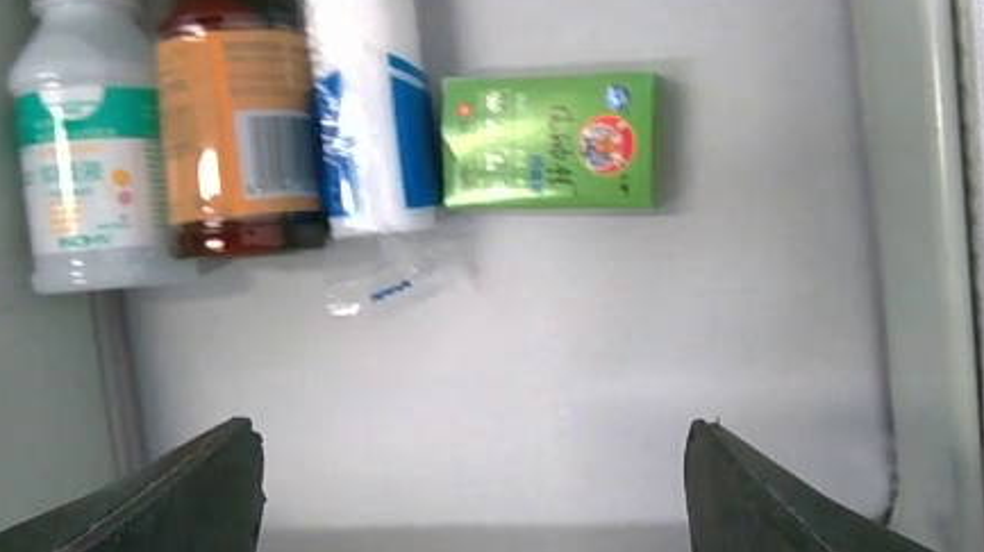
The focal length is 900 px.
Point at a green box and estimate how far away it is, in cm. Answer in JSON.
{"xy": [553, 139], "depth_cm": 23.3}
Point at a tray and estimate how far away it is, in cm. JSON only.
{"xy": [669, 380], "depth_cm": 24.8}
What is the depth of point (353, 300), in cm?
27.1
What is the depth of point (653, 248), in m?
0.246
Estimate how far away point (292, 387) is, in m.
0.280
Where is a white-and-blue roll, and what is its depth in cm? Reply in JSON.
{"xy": [362, 48], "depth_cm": 23.0}
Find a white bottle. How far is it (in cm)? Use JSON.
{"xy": [80, 107], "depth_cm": 24.1}
